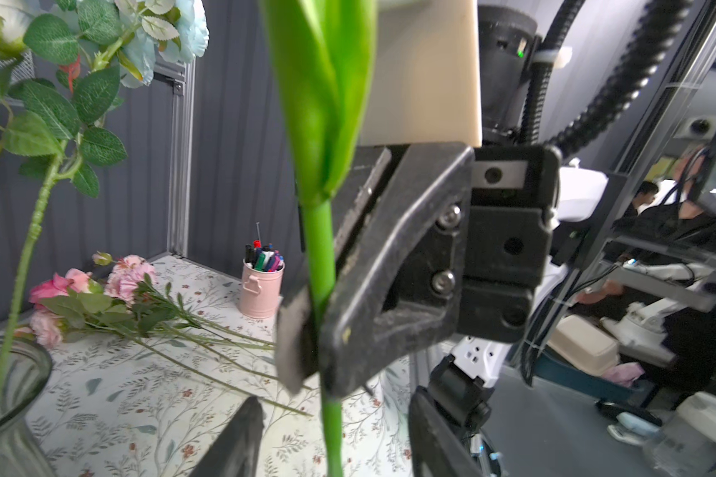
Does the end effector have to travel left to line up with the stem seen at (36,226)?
yes
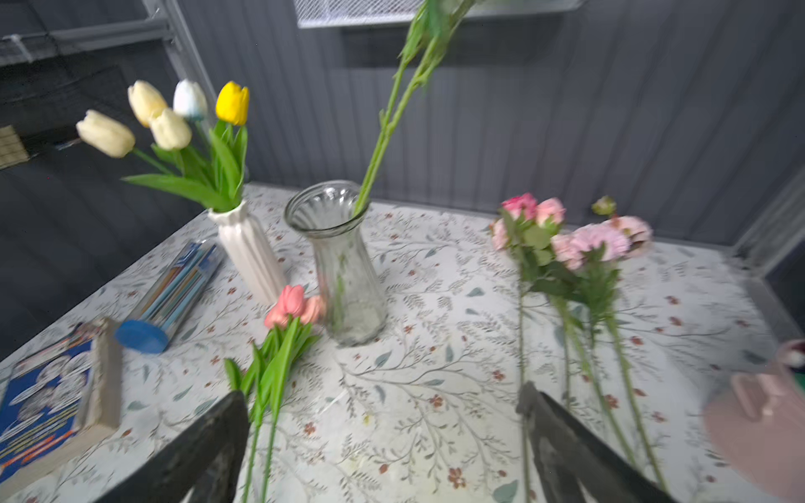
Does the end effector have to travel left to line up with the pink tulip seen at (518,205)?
no
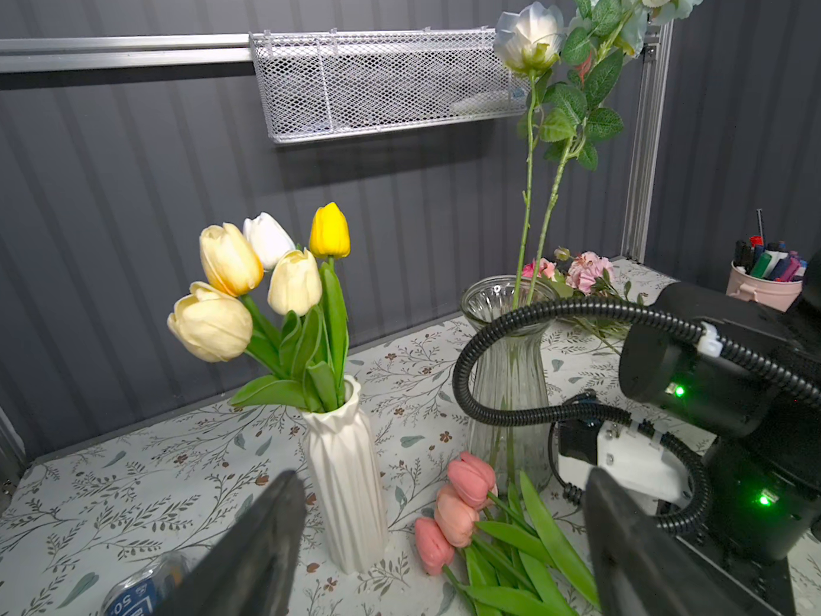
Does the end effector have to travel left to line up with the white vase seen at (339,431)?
yes
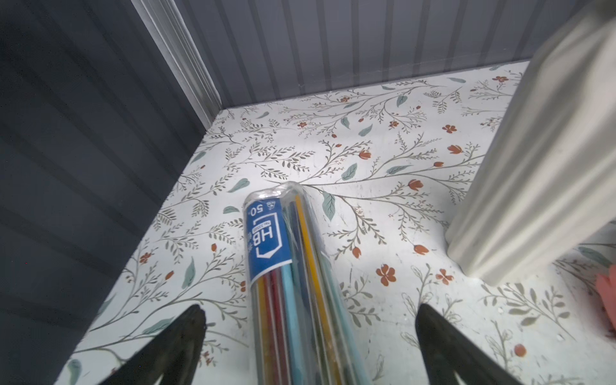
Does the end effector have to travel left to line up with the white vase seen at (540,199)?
no
